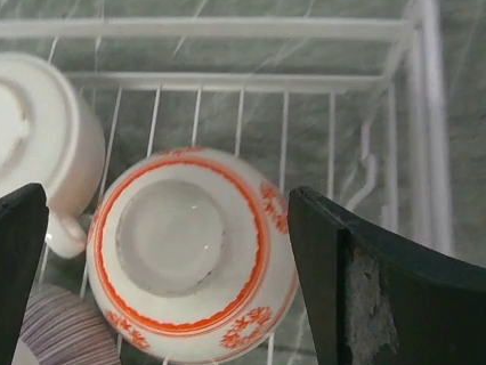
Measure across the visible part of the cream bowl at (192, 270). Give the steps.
Physical size ≈ 10.3 cm
Opposite edges: (173, 149), (206, 363)
Apparent size = √((206 − 173)² + (363 − 149)²) = 217 px
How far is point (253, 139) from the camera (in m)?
0.309
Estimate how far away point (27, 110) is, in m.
0.234
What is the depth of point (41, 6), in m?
0.386
